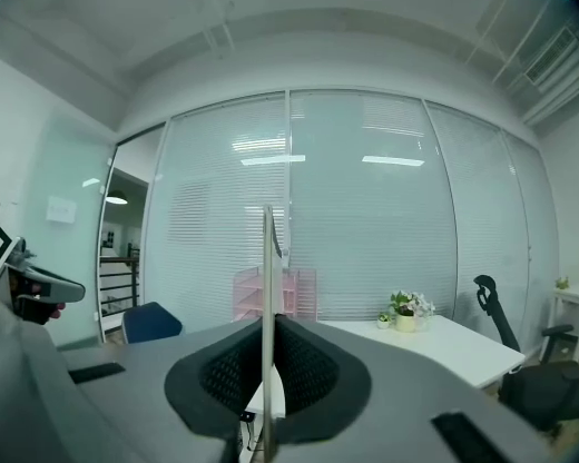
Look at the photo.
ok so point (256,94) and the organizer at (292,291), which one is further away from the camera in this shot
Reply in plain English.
Looks like point (256,94).

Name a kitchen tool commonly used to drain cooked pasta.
A colander

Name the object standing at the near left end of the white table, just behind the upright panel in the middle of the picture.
It is a pink desk organizer with shelves.

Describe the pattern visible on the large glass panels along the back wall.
The glass panels show thin horizontal lines, like those of closed blinds.

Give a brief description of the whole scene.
This is a wide-angle view of an office-like room with a glass partition along the back and an open doorway on the left. A white table with potted flowers stands near the glass, with chairs around the room. A grey surface and a thin upright panel fill much of the foreground.

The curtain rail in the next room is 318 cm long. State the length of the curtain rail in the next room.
318 cm

